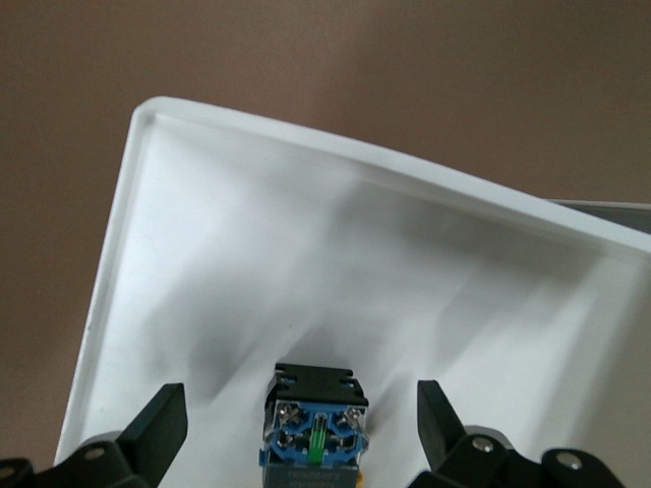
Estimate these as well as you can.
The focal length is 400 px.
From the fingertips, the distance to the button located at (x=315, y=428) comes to 2.8 cm.
